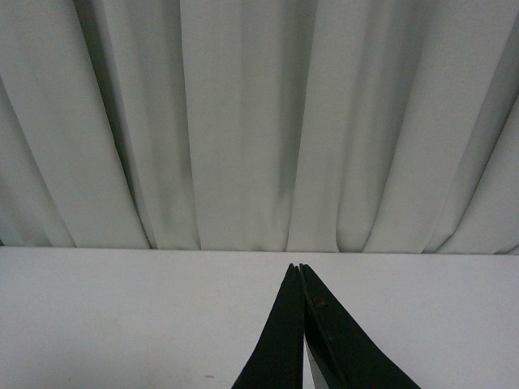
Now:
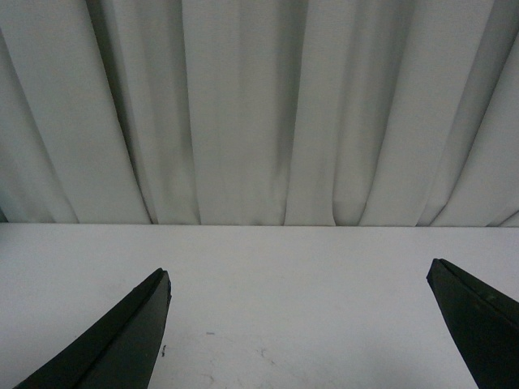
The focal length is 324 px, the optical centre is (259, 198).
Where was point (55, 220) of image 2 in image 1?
[51, 244]
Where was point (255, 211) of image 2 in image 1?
[256, 237]
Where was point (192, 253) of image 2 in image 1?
[191, 282]
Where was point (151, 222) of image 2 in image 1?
[150, 247]
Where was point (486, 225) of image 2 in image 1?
[495, 253]
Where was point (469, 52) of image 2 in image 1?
[482, 84]
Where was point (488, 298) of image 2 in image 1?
on the gripper
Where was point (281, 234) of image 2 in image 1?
[283, 261]
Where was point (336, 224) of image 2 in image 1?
[340, 250]
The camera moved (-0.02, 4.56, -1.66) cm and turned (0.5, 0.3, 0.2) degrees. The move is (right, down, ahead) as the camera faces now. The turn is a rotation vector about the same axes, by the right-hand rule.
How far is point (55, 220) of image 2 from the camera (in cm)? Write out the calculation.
In image 1: (51, 244)
Lens distortion: small
With the camera's turn undone = (51, 244) rotated by (-0.5, -0.3, -0.2) degrees = (48, 248)
Parallax in y = 248 - 220 = 28 px
Pixels from centre = 248 - 198 = 50 px
Depth = (focal length * move down - pixels from centre * move ahead) / parallax = (324 * 4.56 - 50 * (-1.66)) / 28 = (1477.44 - (-83)) / 28 = 1560.44 / 28 = 55.7 cm
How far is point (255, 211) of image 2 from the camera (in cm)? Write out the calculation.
In image 1: (256, 237)
Lens distortion: small
With the camera's turn undone = (256, 237) rotated by (-0.5, -0.3, -0.2) degrees = (254, 240)
Parallax in y = 240 - 211 = 29 px
Pixels from centre = 240 - 198 = 42 px
Depth = (focal length * move down - pixels from centre * move ahead) / parallax = (324 * 4.56 - 42 * (-1.66)) / 29 = (1477.44 - (-69.72)) / 29 = 1547.16 / 29 = 53.4 cm
